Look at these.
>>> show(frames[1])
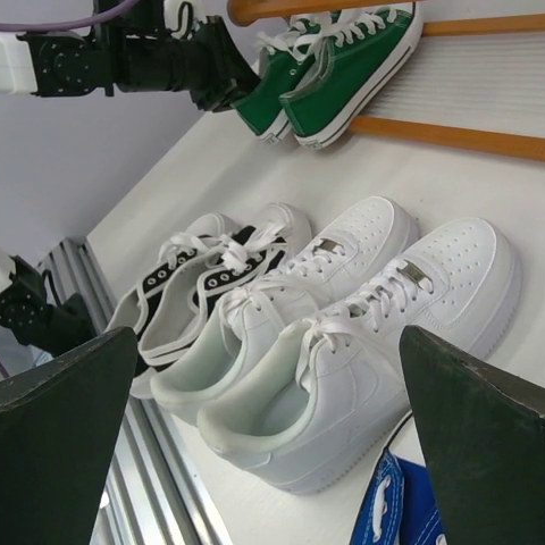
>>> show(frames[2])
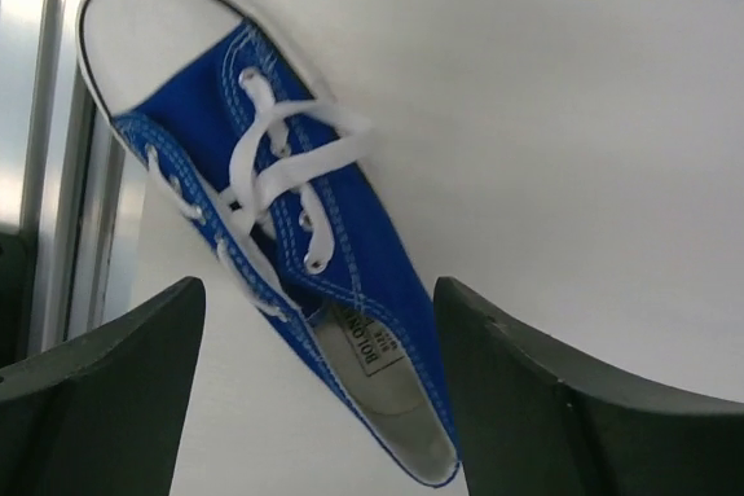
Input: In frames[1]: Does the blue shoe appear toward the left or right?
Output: Right.
